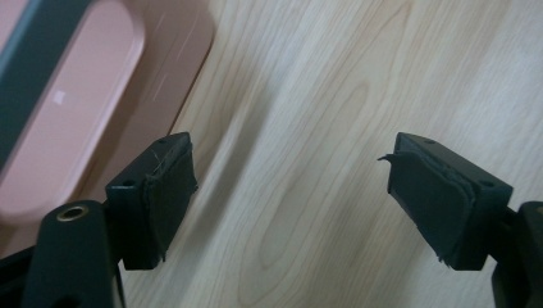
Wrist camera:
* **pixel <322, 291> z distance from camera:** 131 millimeters
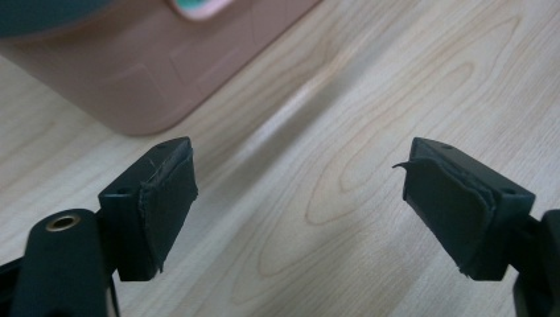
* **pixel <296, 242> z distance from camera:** 124 millimeters
